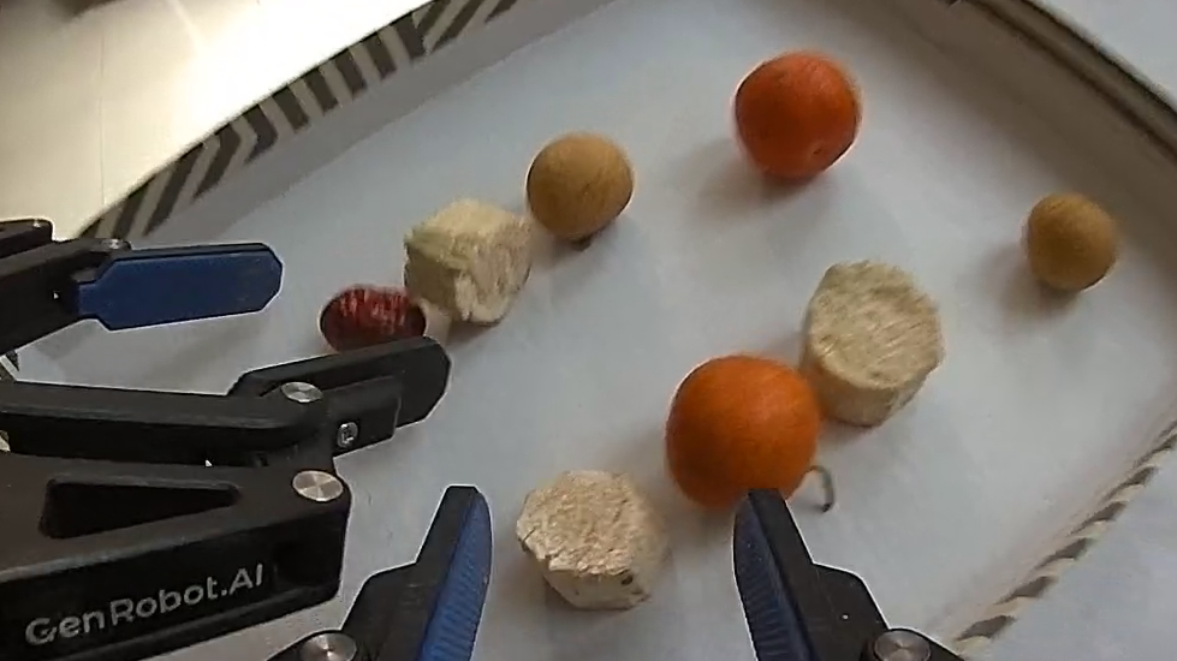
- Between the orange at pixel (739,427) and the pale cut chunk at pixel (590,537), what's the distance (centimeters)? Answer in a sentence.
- The 3D distance between the orange and the pale cut chunk comes to 3.6 cm.
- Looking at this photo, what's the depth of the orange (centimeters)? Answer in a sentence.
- The camera's distance to the orange comes out to 13.3 cm.
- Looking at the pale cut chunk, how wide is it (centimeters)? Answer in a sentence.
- The span of the pale cut chunk from edge to edge is 2.5 cm.
